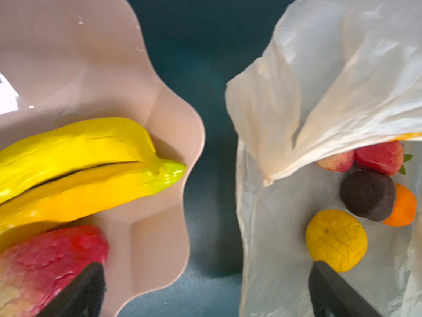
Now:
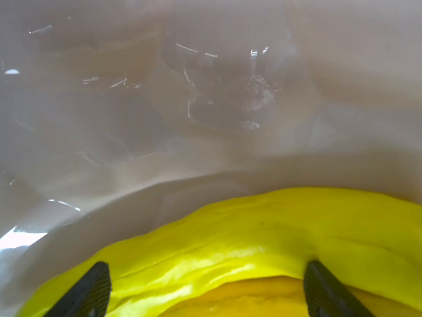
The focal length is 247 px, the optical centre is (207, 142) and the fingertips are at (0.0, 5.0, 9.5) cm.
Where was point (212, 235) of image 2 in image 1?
[23, 152]
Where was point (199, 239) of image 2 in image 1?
[13, 156]
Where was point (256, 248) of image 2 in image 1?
[53, 155]
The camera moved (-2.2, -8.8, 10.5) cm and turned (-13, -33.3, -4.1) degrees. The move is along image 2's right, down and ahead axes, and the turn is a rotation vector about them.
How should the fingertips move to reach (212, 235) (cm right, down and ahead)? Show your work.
Same point in image 1: (23, 152)
Lens distortion: small
Corrected for the turn = (23, 152) rotated by (13, 33.3, 4.1) degrees = (193, 91)
Parallax in y = 91 - 235 = -144 px
Pixels from centre = 91 - 142 = -51 px
Depth = (focal length × move down - pixels from centre × move ahead) / parallax = (247 × (-8.8) - (-51) × 10.5) / (-144) = (-2173.6 - (-535.5)) / (-144) = -1638.1 / (-144) = 11.4 cm
Right of the camera ≈ 0.2 cm
Down from the camera ≈ 4.0 cm
Offset = (right, down, depth) - fingertips = (0.2, 4.0, 11.4) - (0.0, 5.0, 9.5) = (0.2, -1.0, 1.9) cm
Would the fingertips close on that exact spot? no
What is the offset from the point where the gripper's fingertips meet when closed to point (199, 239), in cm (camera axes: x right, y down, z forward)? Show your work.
Same point in image 1: (13, 156)
Lens distortion: small
Corrected for the turn = (13, 156) rotated by (13, 33.3, 4.1) degrees = (186, 94)
Parallax in y = 94 - 239 = -145 px
Pixels from centre = 94 - 142 = -48 px
Depth = (focal length × move down - pixels from centre × move ahead) / parallax = (247 × (-8.8) - (-48) × 10.5) / (-145) = (-2173.6 - (-504)) / (-145) = -1669.6 / (-145) = 11.5 cm
Right of the camera ≈ -0.4 cm
Down from the camera ≈ 4.2 cm
Offset = (right, down, depth) - fingertips = (-0.4, 4.2, 11.5) - (0.0, 5.0, 9.5) = (-0.4, -0.8, 2.0) cm
Would the fingertips close on that exact spot? no
